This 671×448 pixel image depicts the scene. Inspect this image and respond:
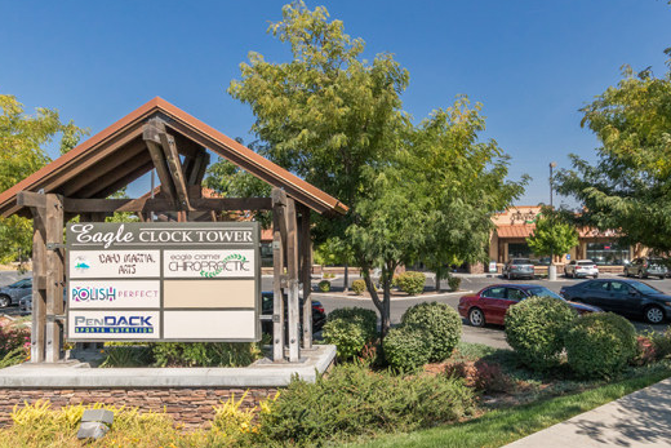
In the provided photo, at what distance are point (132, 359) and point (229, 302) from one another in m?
2.10

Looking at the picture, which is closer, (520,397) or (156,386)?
(156,386)

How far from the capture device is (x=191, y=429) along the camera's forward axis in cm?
669

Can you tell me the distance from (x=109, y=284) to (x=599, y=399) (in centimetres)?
684

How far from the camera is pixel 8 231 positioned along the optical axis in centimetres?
1277

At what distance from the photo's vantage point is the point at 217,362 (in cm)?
781

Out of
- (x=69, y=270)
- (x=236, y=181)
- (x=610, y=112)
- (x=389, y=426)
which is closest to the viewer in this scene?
(x=389, y=426)

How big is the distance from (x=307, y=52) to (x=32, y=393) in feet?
24.7

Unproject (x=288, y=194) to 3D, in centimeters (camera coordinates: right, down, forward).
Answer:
(-69, -43, 752)

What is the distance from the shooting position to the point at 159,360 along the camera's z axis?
7.69 metres

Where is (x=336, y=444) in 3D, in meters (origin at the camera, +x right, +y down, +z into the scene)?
(0.01, 2.54, 5.75)

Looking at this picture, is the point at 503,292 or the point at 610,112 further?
the point at 503,292

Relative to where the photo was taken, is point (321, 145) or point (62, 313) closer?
point (62, 313)

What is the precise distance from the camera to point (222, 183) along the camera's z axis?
34.2ft

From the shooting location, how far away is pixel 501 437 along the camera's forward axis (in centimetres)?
509

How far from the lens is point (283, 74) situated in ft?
33.6

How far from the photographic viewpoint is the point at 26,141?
37.1ft

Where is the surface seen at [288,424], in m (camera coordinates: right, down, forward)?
(-0.55, 2.35, 5.88)

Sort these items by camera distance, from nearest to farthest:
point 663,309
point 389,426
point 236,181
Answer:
point 389,426, point 236,181, point 663,309

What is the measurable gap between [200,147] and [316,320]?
8638mm

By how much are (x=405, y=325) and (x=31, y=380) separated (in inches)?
254

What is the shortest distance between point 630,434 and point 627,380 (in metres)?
3.36

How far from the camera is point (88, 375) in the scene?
6.90m
